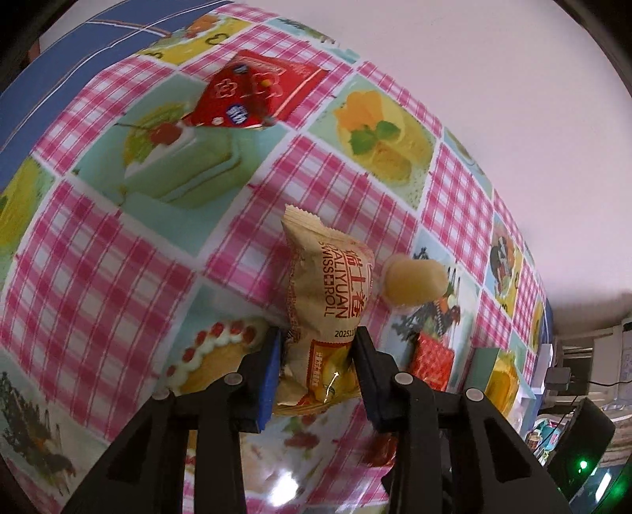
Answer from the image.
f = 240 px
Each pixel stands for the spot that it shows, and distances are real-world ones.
Any idea how far the spot at pixel 142,235 is from the spot at pixel 297,102? -> About 109mm, straight-line.
What is the distance between the camera and the spot at pixel 380,185? -> The camera is 178mm from the spot at pixel 380,185.
Camera distance of the spot at pixel 142,235? -> Roughly 105mm.
I'm trying to figure out how much farther back the spot at pixel 390,290 is than the spot at pixel 297,102. Any idea? -> About 53mm further away.
